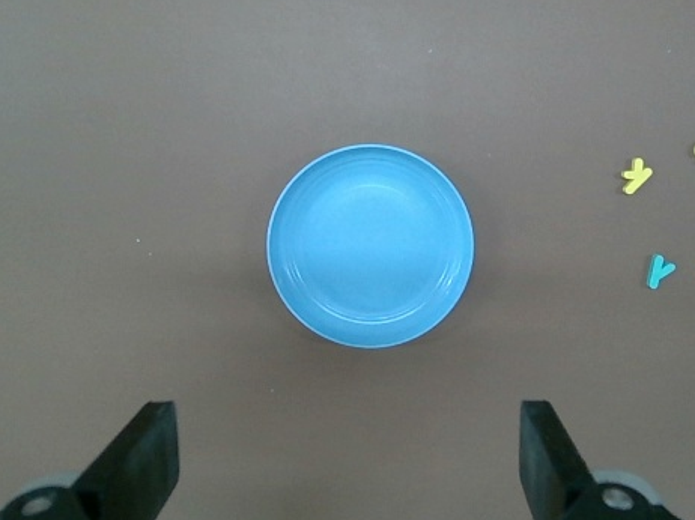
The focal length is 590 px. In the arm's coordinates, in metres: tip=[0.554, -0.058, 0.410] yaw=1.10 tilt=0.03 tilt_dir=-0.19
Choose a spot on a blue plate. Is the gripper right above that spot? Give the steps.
Blue plate: pixel (370, 226)
Going straight down, the gripper lands at: (373, 209)
Offset right in the image ≈ -0.003 m
Offset up in the image ≈ -0.017 m
Image right, in the arm's axes = (cos(yaw), sin(yaw)) = (cos(1.10), sin(1.10)) = (0.454, 0.891)
Image up, in the arm's axes = (-sin(yaw), cos(yaw)) = (-0.891, 0.454)
Move = offset right × image right + offset up × image up = -0.003 × (0.454, 0.891) + (-0.017) × (-0.891, 0.454) = (0.014, -0.010) m
Goal = tip + move = (0.554, -0.058) + (0.014, -0.010) = (0.568, -0.068) m
Distance to move = √(0.014² + (-0.010)²) = 0.017 m
Lined up (within 0.02 m)? 0.017 < 0.02, so yes
